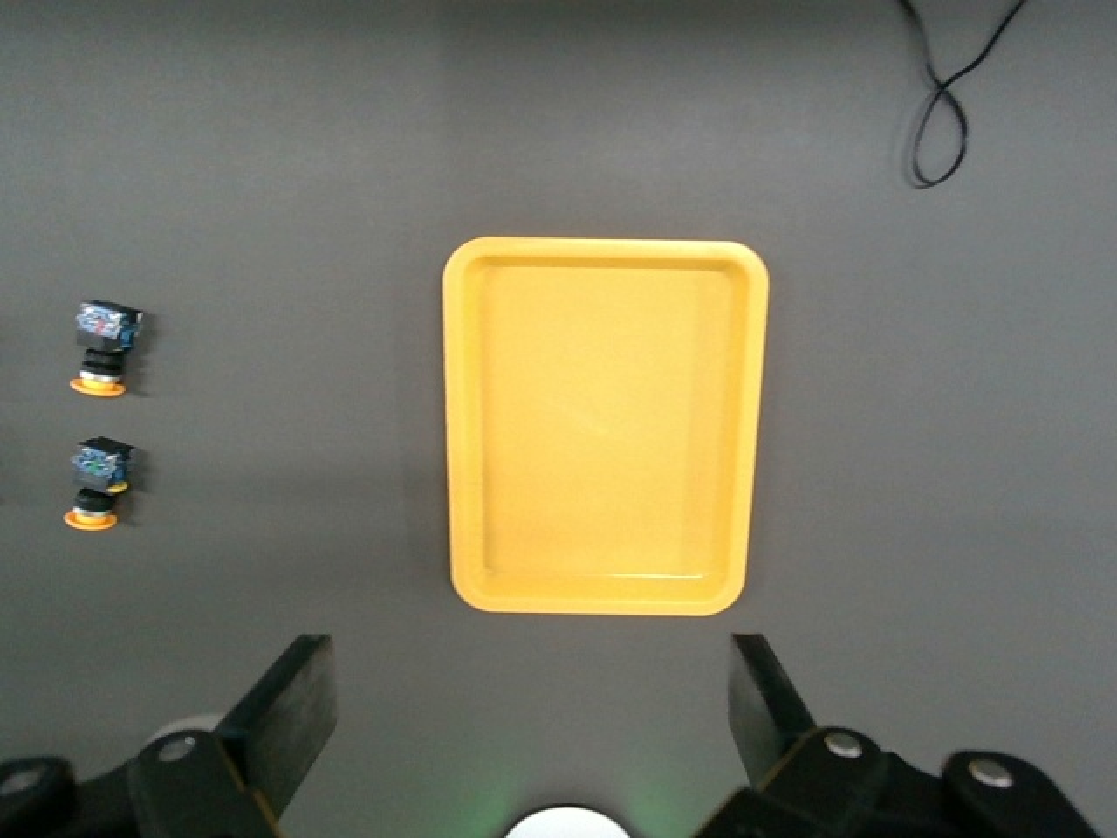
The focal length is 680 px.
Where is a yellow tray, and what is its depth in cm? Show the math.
Position in the image: (606, 358)
Edges: (599, 611), (606, 241)
Size in pixels = sqrt((606 - 599)^2 + (611 - 241)^2) = 370 px
Actual size ≈ 32.9 cm
Depth = focal length * actual size / size in pixels = 680 * 32.9 / 370 = 60.5 cm
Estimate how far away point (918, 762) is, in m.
0.681
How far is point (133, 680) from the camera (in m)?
0.676
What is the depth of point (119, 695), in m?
0.681
